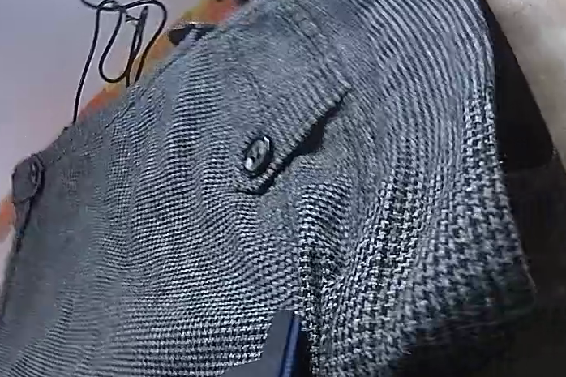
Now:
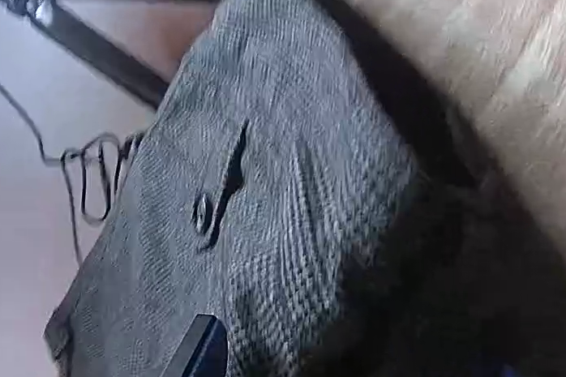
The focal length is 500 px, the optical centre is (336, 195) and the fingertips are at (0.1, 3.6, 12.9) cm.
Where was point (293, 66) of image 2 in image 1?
[424, 61]
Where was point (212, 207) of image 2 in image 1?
[273, 155]
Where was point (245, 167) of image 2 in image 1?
[329, 136]
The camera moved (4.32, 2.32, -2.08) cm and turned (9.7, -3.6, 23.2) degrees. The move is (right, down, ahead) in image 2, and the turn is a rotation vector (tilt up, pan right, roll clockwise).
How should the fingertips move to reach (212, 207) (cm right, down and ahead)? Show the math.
Same point in image 1: (273, 155)
Lens distortion: small
Without the rotation = (273, 155) rotated by (-9.7, 3.6, -23.2) degrees = (310, 259)
Parallax in x = 310 - 212 = 98 px
Pixels from centre = 310 - 336 = -26 px
Depth = (focal length * move right - pixels from centre * move ahead) / parallax = (500 * 4.32 - (-26) * (-2.08)) / 98 = (2160 - 54.08) / 98 = 2105.92 / 98 = 21.5 cm
Right of the camera ~ -5.5 cm
Down from the camera ~ 0.5 cm
Offset = (right, down, depth) - fingertips = (-5.5, 0.5, 21.5) - (0.1, 3.6, 12.9) = (-5.6, -3.1, 8.6) cm
Would closing now pinch that exact spot? no
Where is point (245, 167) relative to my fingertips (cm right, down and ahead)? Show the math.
Same point in image 1: (329, 136)
Lens distortion: small
Without the rotation = (329, 136) rotated by (-9.7, 3.6, -23.2) degrees = (354, 220)
Parallax in x = 354 - 245 = 109 px
Pixels from centre = 354 - 336 = 18 px
Depth = (focal length * move right - pixels from centre * move ahead) / parallax = (500 * 4.32 - 18 * (-2.08)) / 109 = (2160 - (-37.44)) / 109 = 2197.44 / 109 = 20.2 cm
Right of the camera = (x - centre x) * depth / focal length = (245 - 336) * 20.2 / 500 = -3.7 cm
Down from the camera = (y - centre y) * depth / focal length = (167 - 195) * 20.2 / 500 = -1.1 cm
Offset = (right, down, depth) - fingertips = (-3.7, -1.1, 20.2) - (0.1, 3.6, 12.9) = (-3.8, -4.7, 7.3) cm
Would closing now pinch that exact spot? no
